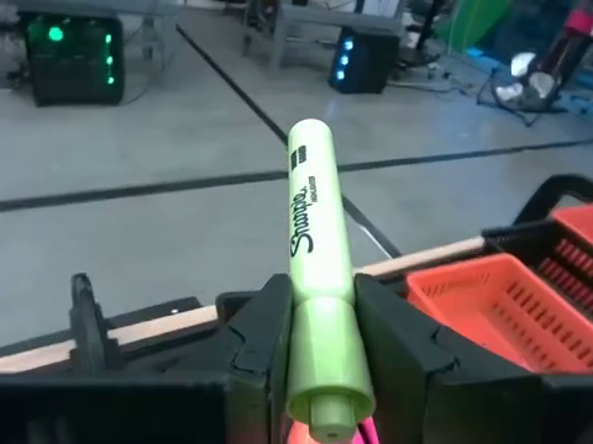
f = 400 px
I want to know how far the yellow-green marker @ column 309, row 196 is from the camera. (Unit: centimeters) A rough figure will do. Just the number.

12

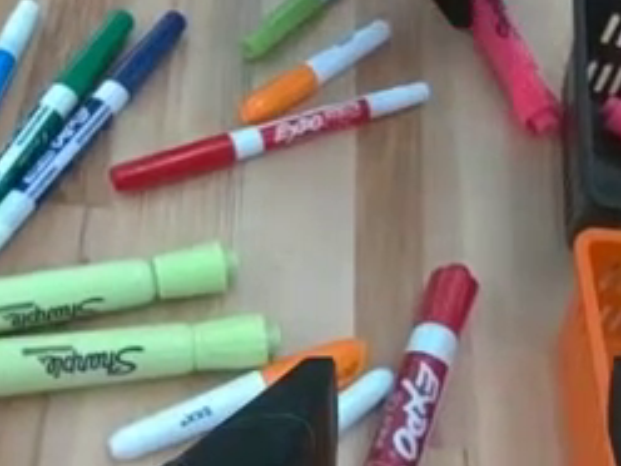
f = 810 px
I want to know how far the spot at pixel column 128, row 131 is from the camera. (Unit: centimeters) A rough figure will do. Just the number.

32

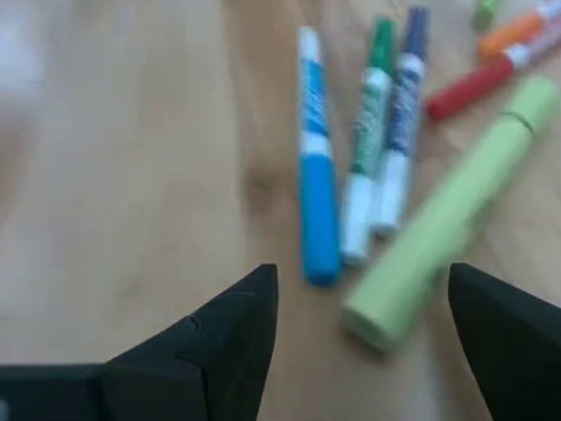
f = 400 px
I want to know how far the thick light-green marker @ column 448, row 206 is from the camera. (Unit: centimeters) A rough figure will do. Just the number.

12

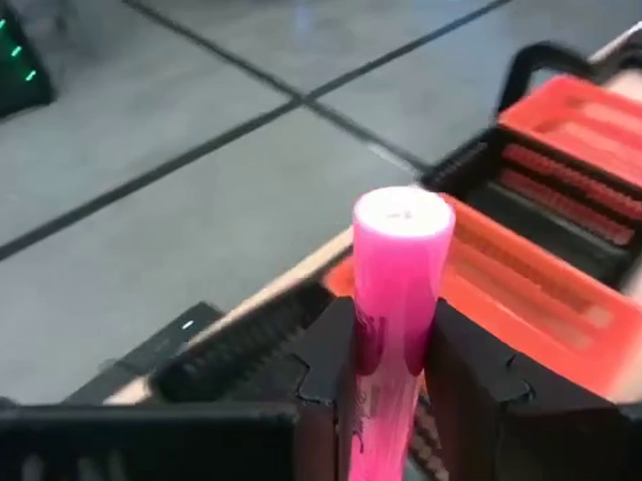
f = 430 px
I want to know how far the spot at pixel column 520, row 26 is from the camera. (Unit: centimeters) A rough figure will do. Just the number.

258

